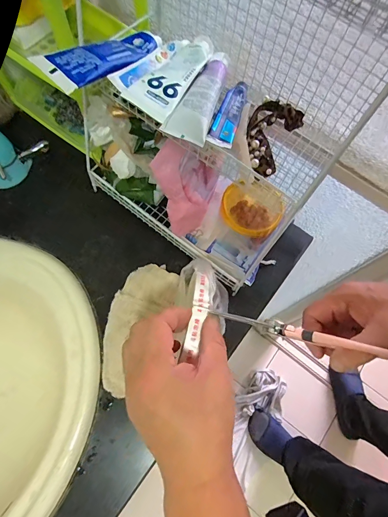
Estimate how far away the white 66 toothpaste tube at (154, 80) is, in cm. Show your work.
Edge pixels: (204, 36), (147, 115)
True span ≈ 11.1 cm
Apparent span = √((204 − 147)² + (115 − 36)²) = 97 px
Focal length ≈ 320 px
Depth = focal length × true span ÷ apparent span = 320 × 11.1 ÷ 97 = 36.6 cm
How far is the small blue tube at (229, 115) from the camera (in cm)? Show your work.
Edge pixels: (241, 81), (220, 146)
True span ≈ 7.9 cm
Apparent span = √((241 − 220)² + (146 − 81)²) = 68 px
Depth = focal length × true span ÷ apparent span = 320 × 7.9 ÷ 68 = 37.2 cm
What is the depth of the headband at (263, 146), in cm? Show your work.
Edge pixels: (289, 103), (251, 168)
True span ≈ 8.9 cm
Apparent span = √((289 − 251)² + (168 − 103)²) = 75 px
Depth = focal length × true span ÷ apparent span = 320 × 8.9 ÷ 75 = 38.0 cm
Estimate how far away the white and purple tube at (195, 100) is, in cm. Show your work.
Edge pixels: (219, 52), (185, 140)
True span ≈ 10.6 cm
Apparent span = √((219 − 185)² + (140 − 52)²) = 94 px
Depth = focal length × true span ÷ apparent span = 320 × 10.6 ÷ 94 = 36.1 cm
